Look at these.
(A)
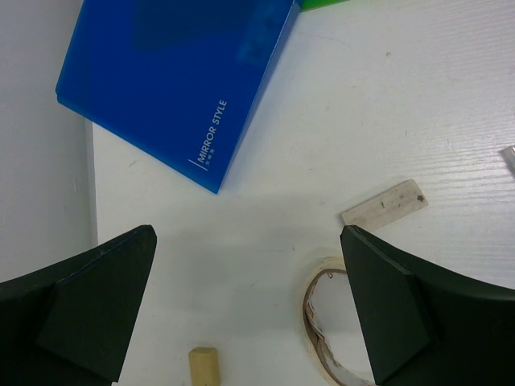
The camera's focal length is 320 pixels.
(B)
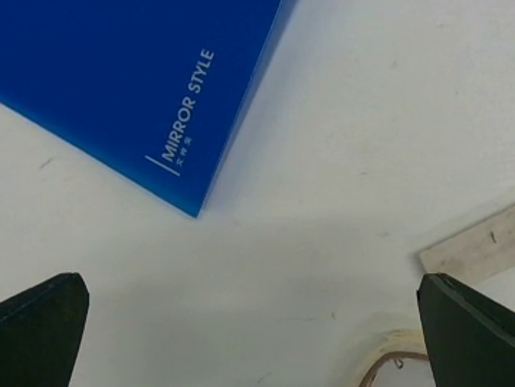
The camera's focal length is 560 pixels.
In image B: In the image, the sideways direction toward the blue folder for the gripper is left.
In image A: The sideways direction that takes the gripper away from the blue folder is right.
